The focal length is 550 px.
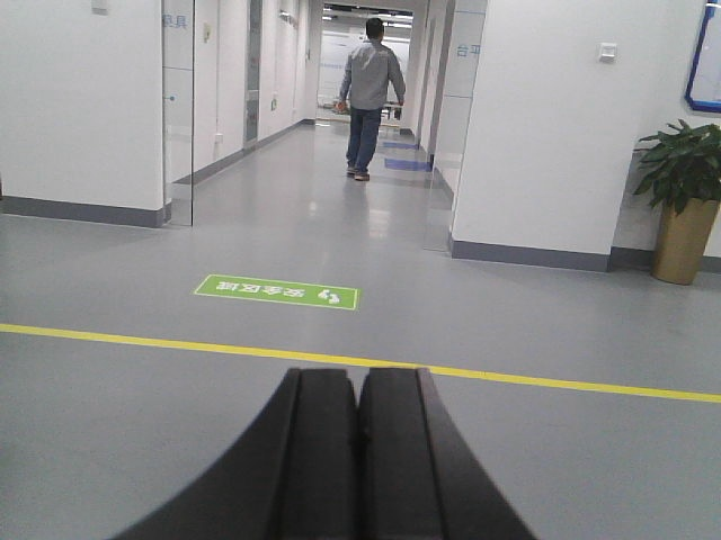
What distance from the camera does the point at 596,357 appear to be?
2.172 m

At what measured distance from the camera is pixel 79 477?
1.305m

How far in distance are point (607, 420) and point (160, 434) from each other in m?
1.340

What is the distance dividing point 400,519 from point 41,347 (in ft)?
6.844

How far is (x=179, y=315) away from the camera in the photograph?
219.4 centimetres

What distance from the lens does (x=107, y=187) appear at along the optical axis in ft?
10.709

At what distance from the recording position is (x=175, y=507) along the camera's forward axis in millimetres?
81

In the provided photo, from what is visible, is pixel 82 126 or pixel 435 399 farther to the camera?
pixel 82 126

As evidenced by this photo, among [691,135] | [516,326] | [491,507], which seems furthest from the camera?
[691,135]

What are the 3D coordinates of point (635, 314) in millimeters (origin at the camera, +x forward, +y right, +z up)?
(2645, 1355, -335)

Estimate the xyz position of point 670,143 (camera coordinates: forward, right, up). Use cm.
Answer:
(300.3, 172.5, 54.3)

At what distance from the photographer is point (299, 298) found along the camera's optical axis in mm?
2466

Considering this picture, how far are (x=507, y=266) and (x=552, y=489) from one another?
75.06 inches

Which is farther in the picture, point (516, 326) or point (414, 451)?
point (516, 326)

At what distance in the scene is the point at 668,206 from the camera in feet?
10.229

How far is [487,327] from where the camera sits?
2346 mm

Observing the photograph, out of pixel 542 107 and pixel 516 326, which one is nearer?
pixel 516 326

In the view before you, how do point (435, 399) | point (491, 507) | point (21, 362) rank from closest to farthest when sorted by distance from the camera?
point (491, 507), point (435, 399), point (21, 362)

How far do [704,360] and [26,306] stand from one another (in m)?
2.684

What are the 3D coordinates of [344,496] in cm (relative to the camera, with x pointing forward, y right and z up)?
(8.6, -0.1, -3.9)

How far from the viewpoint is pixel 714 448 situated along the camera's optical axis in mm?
1647

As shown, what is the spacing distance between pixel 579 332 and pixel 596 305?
16.19 inches

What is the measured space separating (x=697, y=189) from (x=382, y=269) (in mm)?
1718
